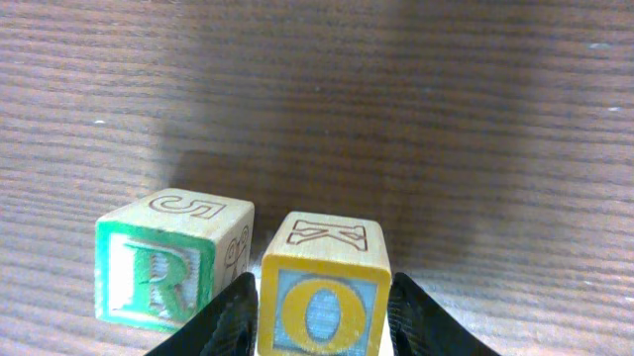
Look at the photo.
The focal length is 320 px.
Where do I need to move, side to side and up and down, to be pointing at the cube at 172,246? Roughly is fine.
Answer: Left by 3 centimetres, up by 3 centimetres
